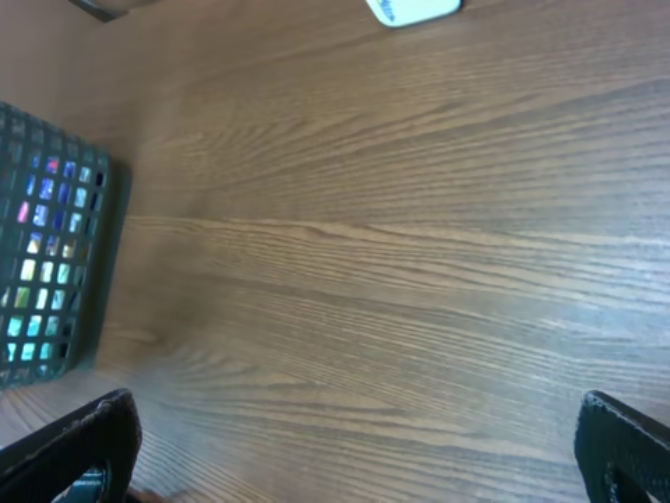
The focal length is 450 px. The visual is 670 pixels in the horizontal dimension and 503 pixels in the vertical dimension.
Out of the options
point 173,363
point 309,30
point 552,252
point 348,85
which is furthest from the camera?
point 173,363

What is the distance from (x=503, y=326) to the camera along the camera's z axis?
1.172ft

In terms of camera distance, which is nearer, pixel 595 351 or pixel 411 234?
pixel 595 351

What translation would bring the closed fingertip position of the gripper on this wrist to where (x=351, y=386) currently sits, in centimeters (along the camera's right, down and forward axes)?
(1.2, 9.4, 33.6)

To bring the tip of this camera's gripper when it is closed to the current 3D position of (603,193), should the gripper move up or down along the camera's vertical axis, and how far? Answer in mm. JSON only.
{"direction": "up", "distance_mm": 78}

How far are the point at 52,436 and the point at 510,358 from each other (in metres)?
0.336

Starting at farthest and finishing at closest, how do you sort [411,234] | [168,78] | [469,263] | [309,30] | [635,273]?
[168,78]
[309,30]
[411,234]
[469,263]
[635,273]

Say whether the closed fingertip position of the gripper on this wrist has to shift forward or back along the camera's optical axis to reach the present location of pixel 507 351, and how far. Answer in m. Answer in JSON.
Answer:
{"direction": "forward", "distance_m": 0.257}

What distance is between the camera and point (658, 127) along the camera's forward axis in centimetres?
31.5

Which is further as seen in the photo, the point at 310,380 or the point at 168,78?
the point at 168,78

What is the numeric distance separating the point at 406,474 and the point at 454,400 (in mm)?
78

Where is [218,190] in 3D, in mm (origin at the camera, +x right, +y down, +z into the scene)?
(-151, -79, 598)

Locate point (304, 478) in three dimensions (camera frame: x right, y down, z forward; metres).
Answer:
(-0.029, 0.222, 0.443)

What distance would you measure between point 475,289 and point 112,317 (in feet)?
1.823

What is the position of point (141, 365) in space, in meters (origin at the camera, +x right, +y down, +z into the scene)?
(-0.263, 0.156, 0.630)

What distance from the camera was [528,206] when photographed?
0.361 metres

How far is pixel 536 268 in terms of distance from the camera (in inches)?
13.75

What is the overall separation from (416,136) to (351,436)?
0.955ft

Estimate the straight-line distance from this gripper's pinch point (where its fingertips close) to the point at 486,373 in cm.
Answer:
29.6

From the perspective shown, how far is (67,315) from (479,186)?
23.30 inches

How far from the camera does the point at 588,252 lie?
32.9 centimetres

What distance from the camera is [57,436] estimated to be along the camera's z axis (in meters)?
0.074

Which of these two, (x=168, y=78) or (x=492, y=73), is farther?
(x=168, y=78)

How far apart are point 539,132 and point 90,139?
2.569 ft

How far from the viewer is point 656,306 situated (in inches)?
11.75

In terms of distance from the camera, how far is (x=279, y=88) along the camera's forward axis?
1.844 ft

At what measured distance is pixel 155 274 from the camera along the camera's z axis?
0.647 meters
